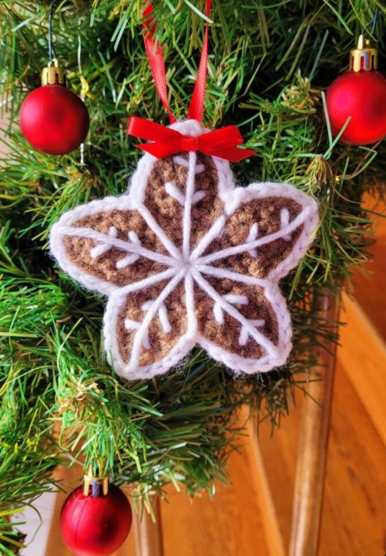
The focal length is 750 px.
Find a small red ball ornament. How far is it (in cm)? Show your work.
Pixel: (54, 115)
Edges: (54, 60), (58, 154)
Size in the image = √((58 − 54)² + (154 − 60)²) = 94 px
Actual size ≈ 4.0 cm
Depth = focal length × actual size / size in the image = 750 × 4.0 / 94 = 31.9 cm
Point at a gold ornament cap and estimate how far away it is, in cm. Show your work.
Pixel: (363, 56)
Edges: (363, 35), (363, 71)
Size in the image = 71 − 35 = 36 px
Actual size ≈ 1.5 cm
Depth = focal length × actual size / size in the image = 750 × 1.5 / 36 = 31.2 cm
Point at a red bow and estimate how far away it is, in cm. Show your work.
Pixel: (182, 142)
Edges: (127, 132), (255, 151)
Size in the image = √((255 − 127)² + (151 − 132)²) = 129 px
Actual size ≈ 5.3 cm
Depth = focal length × actual size / size in the image = 750 × 5.3 / 129 = 30.8 cm
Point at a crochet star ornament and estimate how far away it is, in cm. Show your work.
Pixel: (190, 263)
Edges: (52, 253), (292, 267)
Size in the image = √((292 − 52)² + (267 − 253)²) = 240 px
Actual size ≈ 9.8 cm
Depth = focal length × actual size / size in the image = 750 × 9.8 / 240 = 30.6 cm
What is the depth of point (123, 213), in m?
0.31
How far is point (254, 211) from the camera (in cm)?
31.0
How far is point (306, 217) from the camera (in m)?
0.31
